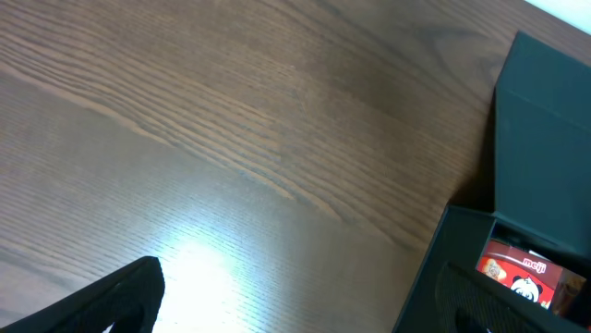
pixel (x=508, y=79) range from camera: 37.9 centimetres.
pixel (x=373, y=249) depth value: 36.9 centimetres.
pixel (x=58, y=21) camera depth: 33.8 centimetres.
Euclidean distance pixel (x=58, y=21) to pixel (x=54, y=76): 6.2 centimetres.
depth to pixel (x=304, y=250): 36.2 centimetres.
pixel (x=391, y=167) depth from viewpoint: 36.9 centimetres.
distance from camera to pixel (x=198, y=274): 35.2 centimetres.
